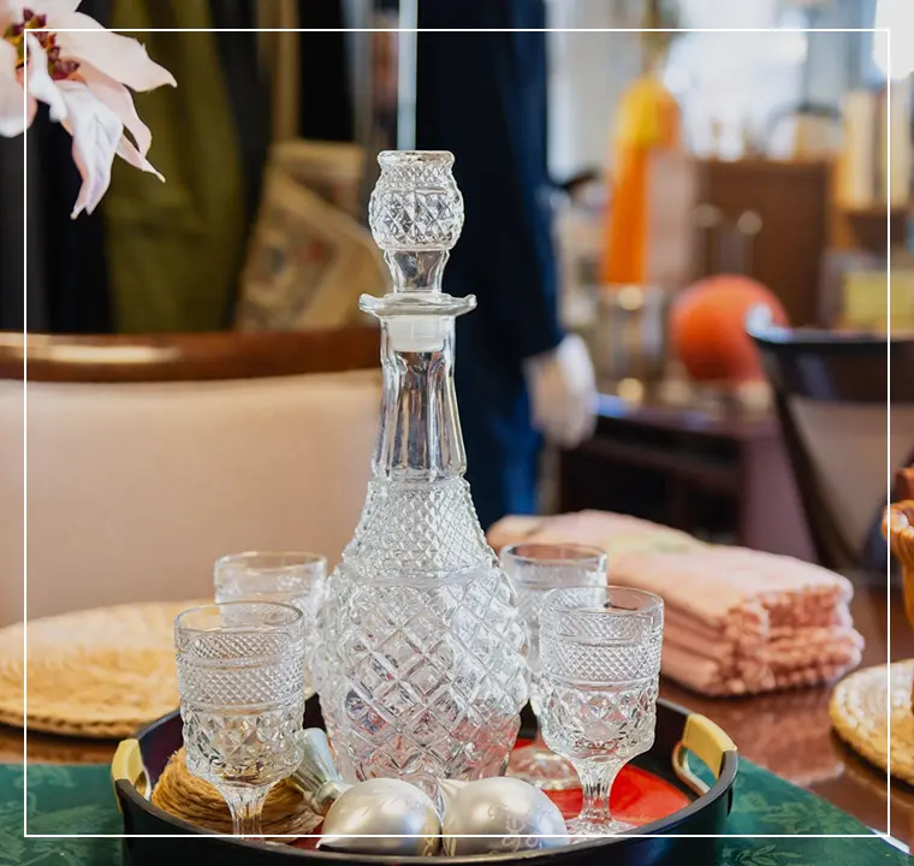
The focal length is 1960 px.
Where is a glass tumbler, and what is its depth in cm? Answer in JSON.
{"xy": [600, 686], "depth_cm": 97.4}
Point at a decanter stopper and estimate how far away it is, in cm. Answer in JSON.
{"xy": [416, 247], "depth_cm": 99.2}
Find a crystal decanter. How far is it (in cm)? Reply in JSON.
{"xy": [421, 532], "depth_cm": 100.9}
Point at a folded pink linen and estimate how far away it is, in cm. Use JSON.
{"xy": [717, 601], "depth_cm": 125.4}
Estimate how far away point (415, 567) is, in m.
1.004
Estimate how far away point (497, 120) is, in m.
1.294
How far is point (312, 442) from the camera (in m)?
1.697
